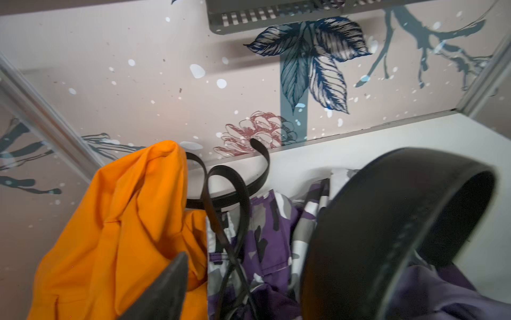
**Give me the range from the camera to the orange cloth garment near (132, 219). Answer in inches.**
About 10.4 inches.

